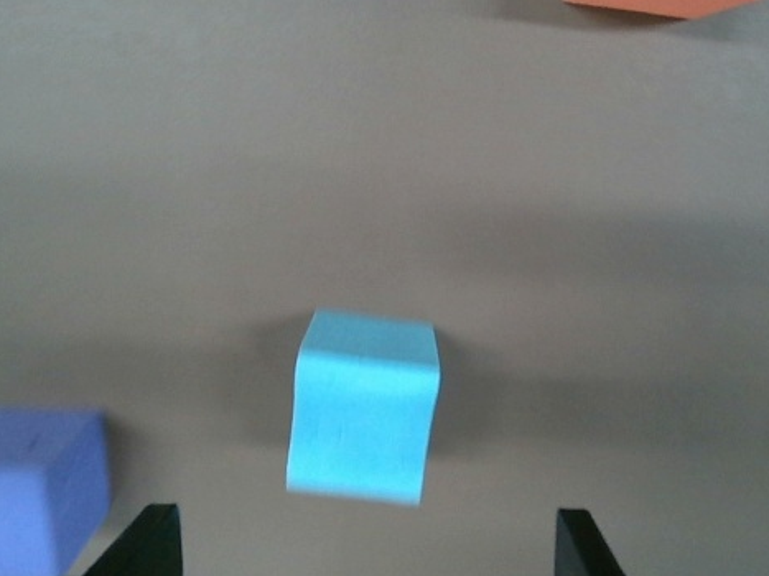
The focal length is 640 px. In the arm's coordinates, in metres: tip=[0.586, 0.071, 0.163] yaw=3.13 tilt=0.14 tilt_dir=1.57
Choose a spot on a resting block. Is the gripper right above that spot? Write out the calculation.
Resting block: pixel (366, 371)
Spot straight below the gripper: (386, 371)
Offset right in the picture: about -0.008 m
Offset up in the picture: about 0.001 m
Picture right, in the arm's axes = (cos(yaw), sin(yaw)) = (cos(3.13), sin(3.13)) = (-1.000, 0.012)
Picture up, in the arm's axes = (-sin(yaw), cos(yaw)) = (-0.012, -1.000)
Move = offset right * picture right + offset up * picture up = -0.008 * (-1.000, 0.012) + 0.001 * (-0.012, -1.000) = (0.008, -0.001) m
Target = tip + move = (0.586, 0.071) + (0.008, -0.001) = (0.594, 0.070) m
Length of the move = sqrt(0.008^2 + (-0.001)^2) = 0.008 m
Lined up (within 0.02 m)? 0.008 < 0.02, so yes
